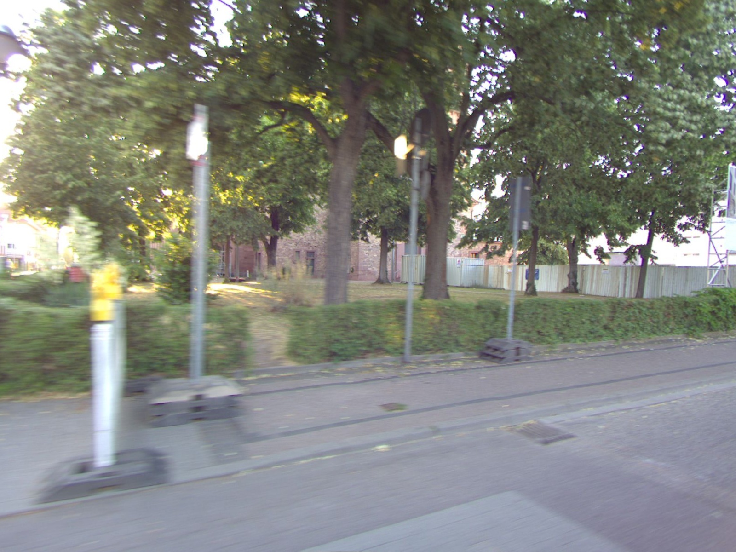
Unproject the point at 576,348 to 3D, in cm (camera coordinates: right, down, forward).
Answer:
(399, 134, 890)

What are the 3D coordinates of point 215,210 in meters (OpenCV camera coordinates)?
(-9.71, -3.99, 28.37)

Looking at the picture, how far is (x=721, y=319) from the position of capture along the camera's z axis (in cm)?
1278

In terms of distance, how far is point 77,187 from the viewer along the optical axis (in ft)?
55.7

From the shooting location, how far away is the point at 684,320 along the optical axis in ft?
39.0

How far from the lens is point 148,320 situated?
5.37m

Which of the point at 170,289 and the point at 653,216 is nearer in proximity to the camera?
the point at 170,289

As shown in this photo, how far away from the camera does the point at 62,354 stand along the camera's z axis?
5.00 m

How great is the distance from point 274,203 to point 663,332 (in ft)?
99.9

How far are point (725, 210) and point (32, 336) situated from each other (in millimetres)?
18828

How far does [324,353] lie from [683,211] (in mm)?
25616

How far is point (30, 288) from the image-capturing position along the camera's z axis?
29.1 feet

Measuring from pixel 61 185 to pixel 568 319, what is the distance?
54.7ft

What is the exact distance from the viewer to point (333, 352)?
22.4 feet

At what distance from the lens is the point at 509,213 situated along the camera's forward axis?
7.96 m

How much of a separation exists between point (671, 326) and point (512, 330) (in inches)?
214

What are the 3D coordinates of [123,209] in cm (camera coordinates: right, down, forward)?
(-986, -255, 1784)

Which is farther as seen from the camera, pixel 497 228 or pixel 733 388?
pixel 497 228

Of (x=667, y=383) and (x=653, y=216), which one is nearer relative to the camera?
(x=667, y=383)

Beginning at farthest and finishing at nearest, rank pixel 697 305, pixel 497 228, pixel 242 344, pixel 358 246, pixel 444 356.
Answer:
pixel 358 246 → pixel 497 228 → pixel 697 305 → pixel 444 356 → pixel 242 344

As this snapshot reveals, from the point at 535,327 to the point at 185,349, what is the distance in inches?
264

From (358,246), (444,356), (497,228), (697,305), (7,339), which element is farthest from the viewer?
(358,246)

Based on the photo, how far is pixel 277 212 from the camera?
127ft
